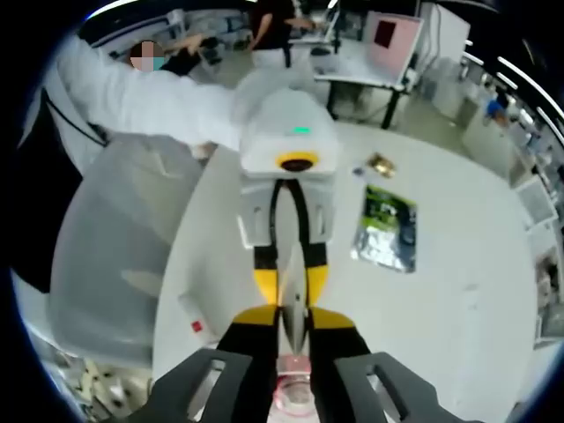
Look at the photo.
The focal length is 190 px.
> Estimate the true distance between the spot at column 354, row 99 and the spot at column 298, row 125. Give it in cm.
207.2 centimetres
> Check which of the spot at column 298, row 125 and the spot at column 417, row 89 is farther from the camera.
The spot at column 417, row 89
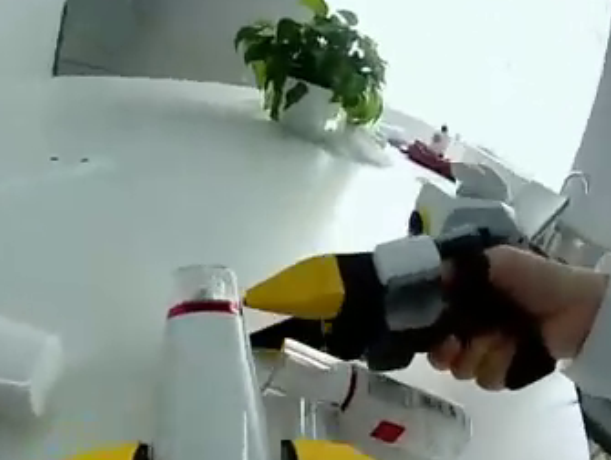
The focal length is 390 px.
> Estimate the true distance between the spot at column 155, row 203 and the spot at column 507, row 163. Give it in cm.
225.1 centimetres
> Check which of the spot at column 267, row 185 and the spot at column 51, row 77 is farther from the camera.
The spot at column 51, row 77
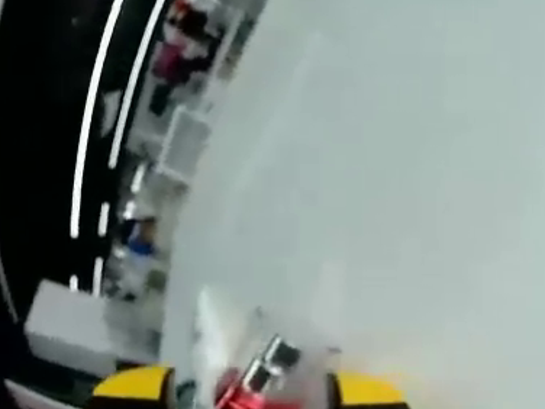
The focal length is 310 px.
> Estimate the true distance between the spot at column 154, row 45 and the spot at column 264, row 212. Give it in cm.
491.4 centimetres
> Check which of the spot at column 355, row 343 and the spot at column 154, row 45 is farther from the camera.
The spot at column 154, row 45
